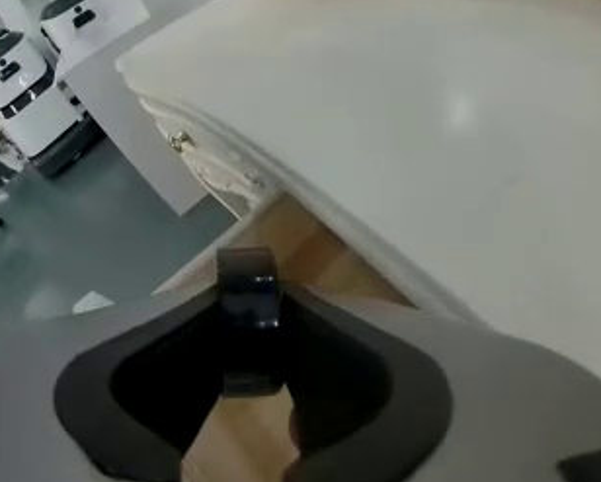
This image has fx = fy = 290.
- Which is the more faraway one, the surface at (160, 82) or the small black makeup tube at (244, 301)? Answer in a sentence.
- Of the surface at (160, 82) and the small black makeup tube at (244, 301), the one farther from the camera is the surface at (160, 82).
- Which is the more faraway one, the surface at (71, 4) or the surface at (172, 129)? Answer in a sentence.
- Of the surface at (71, 4) and the surface at (172, 129), the one farther from the camera is the surface at (71, 4).
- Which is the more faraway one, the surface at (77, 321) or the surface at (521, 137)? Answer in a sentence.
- Of the surface at (77, 321) and the surface at (521, 137), the one farther from the camera is the surface at (521, 137).
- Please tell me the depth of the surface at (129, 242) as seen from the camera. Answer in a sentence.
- The distance between the lens and the surface at (129, 242) is 135 centimeters.
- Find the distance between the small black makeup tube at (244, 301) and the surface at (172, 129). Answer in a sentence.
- The distance from the small black makeup tube at (244, 301) to the surface at (172, 129) is 37 centimeters.
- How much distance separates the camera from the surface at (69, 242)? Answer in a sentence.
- Along the camera's viewing axis, the surface at (69, 242) is 147 centimeters out.
